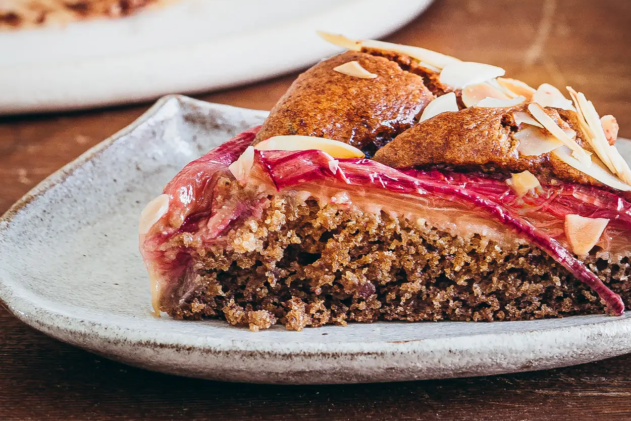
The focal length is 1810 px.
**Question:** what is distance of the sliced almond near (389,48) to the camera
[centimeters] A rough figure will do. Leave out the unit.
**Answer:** 35

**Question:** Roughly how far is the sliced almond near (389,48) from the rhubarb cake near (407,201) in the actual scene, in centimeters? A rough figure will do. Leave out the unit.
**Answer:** 4

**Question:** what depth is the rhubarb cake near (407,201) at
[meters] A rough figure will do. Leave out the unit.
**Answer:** 0.32

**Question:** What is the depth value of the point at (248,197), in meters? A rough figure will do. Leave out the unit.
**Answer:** 0.32

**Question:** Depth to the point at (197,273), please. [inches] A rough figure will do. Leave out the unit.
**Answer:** 12

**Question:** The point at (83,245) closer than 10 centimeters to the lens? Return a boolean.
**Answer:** False

